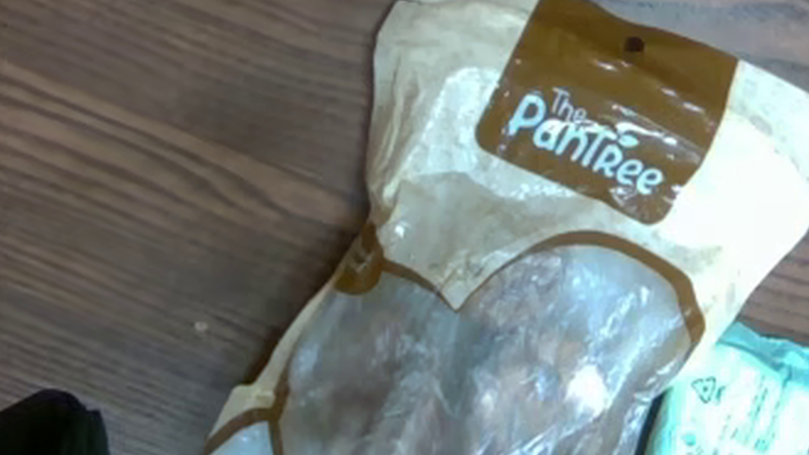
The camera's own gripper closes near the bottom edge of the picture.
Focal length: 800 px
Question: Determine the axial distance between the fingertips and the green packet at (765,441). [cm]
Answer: 12.9 cm

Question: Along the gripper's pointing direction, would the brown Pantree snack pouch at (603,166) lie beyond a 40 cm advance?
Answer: no

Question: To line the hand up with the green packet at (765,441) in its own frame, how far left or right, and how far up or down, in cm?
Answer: right by 9.6 cm / down by 13.2 cm

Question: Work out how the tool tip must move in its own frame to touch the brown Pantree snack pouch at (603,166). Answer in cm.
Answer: right by 3.9 cm / down by 4.1 cm / forward by 15.4 cm

